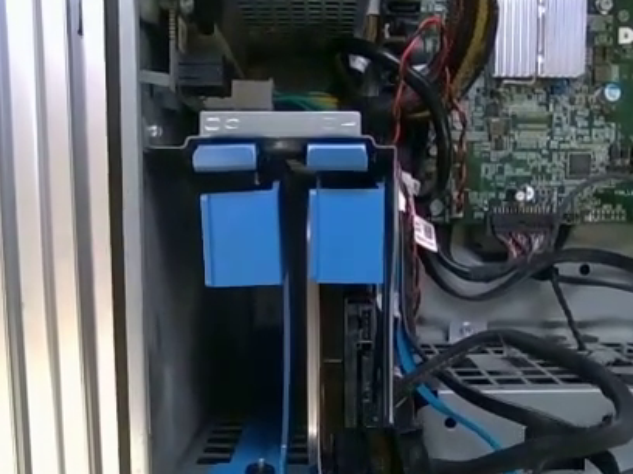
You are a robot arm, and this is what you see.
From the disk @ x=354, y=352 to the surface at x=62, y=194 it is 8.6 inches.
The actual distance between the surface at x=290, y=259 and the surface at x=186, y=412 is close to 3.0 inches.
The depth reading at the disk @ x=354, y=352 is 7.0 inches.
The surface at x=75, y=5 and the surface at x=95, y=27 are 0.6 inches apart.
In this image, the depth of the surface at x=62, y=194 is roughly 12.9 inches.
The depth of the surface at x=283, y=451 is 8.2 inches.
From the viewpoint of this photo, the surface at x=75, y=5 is 12.9 inches away.
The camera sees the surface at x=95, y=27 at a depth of 12.9 inches.
